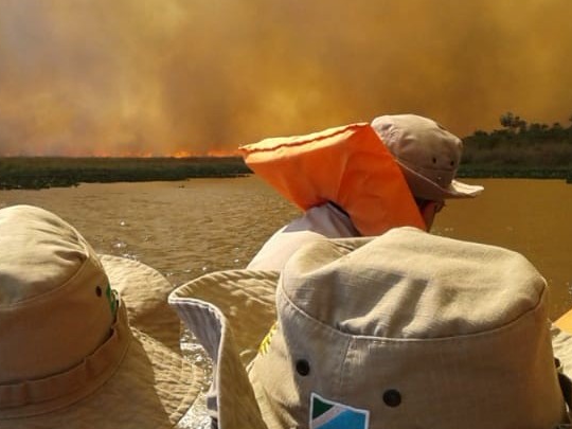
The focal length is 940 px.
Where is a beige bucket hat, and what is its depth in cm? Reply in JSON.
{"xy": [423, 395], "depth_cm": 54.3}
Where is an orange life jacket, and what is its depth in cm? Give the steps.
Pixel: (338, 176)
Edges: (242, 146), (418, 209)
Size in the image = sqrt((418 - 242)^2 + (209 - 146)^2) = 187 px
Physical size: about 29.9 cm
Distance from the camera = focal length * physical size / size in the image = 940 * 29.9 / 187 = 150.3 cm
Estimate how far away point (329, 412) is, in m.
0.568
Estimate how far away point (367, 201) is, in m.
1.484
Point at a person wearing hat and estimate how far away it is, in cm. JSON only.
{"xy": [334, 220], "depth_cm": 155.2}
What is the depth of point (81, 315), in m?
0.779
